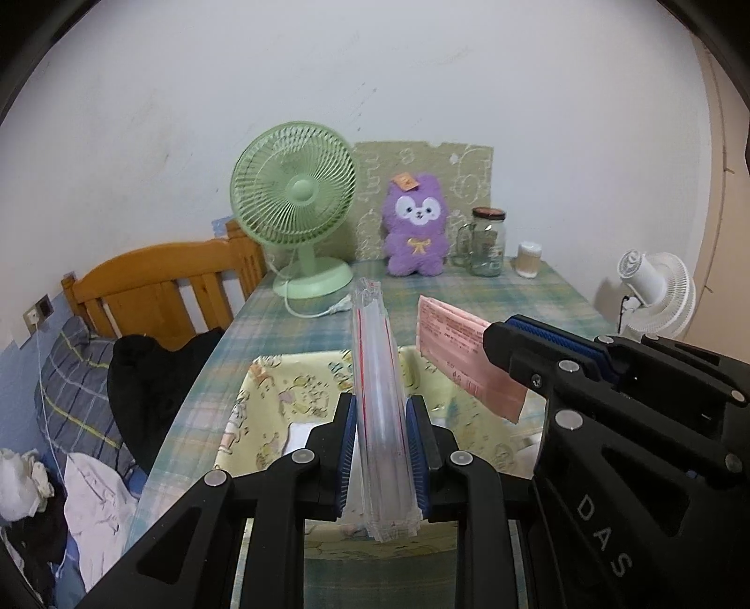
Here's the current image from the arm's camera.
I'm curious how wide the purple plush is. Answer in inches. Reply in plain English.
Answer:
The width across the purple plush works out to 5.1 inches.
closest to cam between the pink packet and the purple plush? Reply in plain English.
Answer:
In the depth comparison of the pink packet and the purple plush, the closer one is the pink packet.
